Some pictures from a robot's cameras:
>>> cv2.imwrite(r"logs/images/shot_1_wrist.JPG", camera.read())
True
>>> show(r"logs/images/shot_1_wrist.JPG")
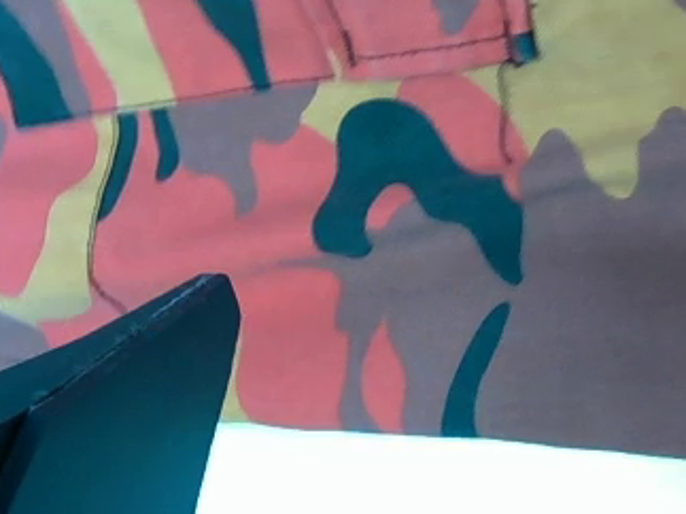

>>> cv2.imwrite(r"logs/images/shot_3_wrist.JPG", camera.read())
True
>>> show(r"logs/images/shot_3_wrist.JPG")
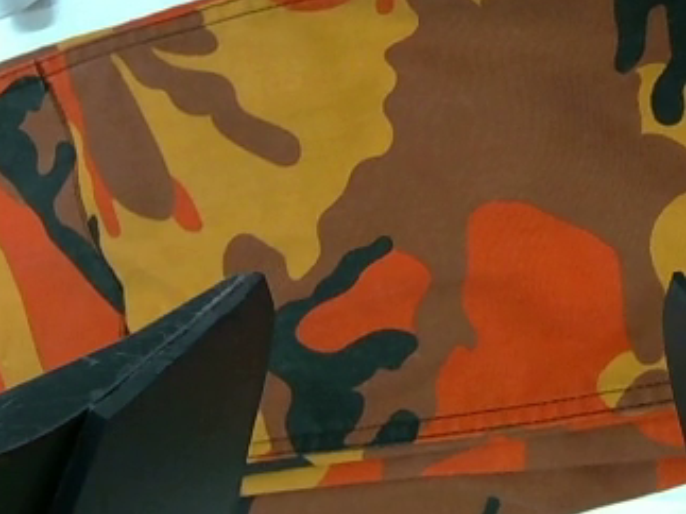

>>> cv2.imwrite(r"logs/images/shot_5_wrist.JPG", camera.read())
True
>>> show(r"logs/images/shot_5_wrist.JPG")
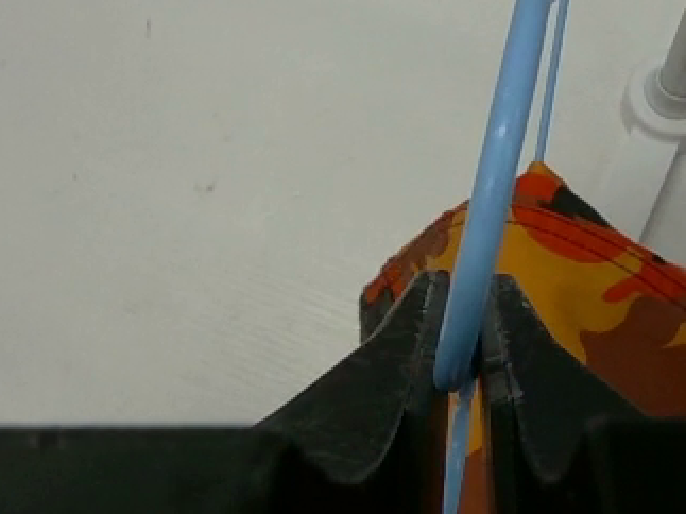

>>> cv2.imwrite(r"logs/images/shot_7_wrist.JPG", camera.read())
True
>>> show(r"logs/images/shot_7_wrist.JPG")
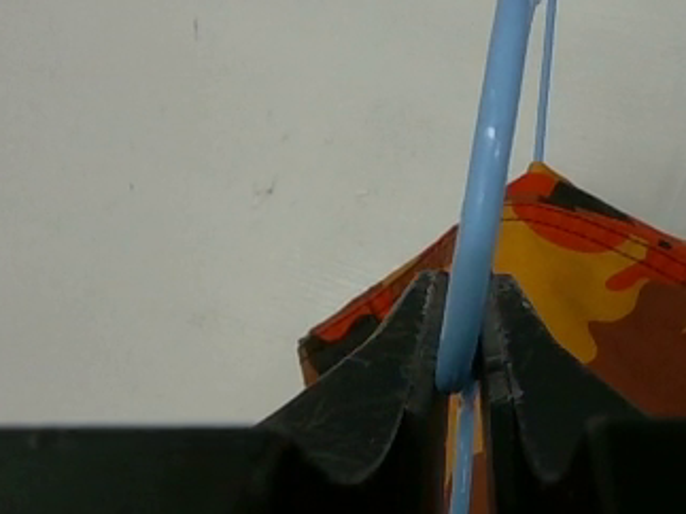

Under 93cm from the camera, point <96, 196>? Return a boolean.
True
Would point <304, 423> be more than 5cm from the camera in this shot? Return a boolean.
True
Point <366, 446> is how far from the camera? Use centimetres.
7.6cm
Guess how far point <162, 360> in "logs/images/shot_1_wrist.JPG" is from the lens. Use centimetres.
12.1cm
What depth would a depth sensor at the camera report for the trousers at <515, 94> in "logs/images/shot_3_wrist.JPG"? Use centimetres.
29.1cm
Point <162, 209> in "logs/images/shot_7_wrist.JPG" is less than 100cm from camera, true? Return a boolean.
True
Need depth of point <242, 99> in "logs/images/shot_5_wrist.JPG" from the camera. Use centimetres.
56.4cm
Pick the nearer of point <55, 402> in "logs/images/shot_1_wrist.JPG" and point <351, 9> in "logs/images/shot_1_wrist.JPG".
Point <55, 402> in "logs/images/shot_1_wrist.JPG"
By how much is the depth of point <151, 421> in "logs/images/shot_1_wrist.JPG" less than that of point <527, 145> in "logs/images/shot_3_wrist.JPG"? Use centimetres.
17.2cm
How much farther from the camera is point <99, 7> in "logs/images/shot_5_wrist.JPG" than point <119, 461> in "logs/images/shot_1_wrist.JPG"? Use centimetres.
50.3cm
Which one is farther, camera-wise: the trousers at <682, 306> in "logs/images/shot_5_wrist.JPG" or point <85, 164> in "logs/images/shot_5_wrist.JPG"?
Point <85, 164> in "logs/images/shot_5_wrist.JPG"
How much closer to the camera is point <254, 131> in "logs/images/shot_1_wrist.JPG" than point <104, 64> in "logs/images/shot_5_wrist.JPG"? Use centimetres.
32.4cm
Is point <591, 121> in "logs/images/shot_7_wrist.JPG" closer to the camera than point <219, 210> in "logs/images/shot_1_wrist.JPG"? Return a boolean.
False
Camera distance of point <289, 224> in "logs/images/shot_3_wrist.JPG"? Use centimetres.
34.0cm
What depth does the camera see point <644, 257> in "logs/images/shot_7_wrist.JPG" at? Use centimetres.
28.8cm
